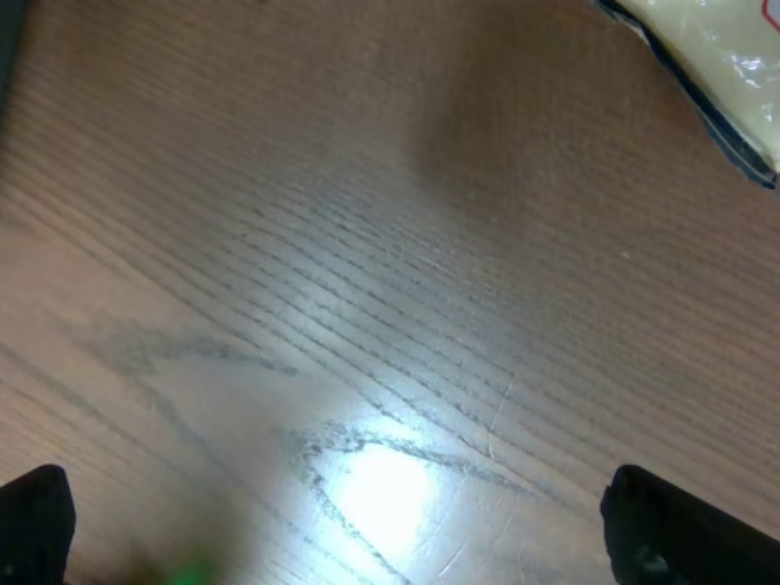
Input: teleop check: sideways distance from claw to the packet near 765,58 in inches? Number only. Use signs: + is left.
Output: -4.1
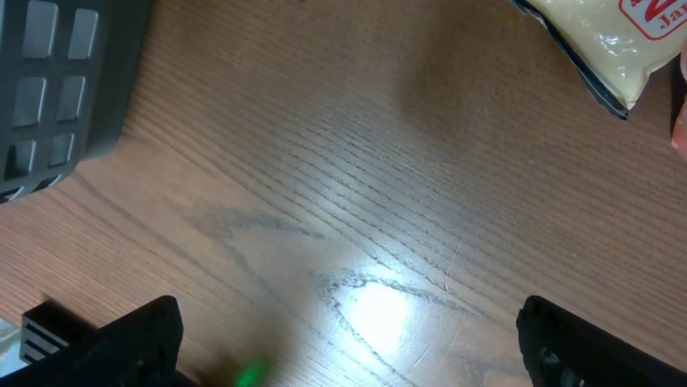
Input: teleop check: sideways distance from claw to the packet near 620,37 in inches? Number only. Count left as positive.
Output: -4.1
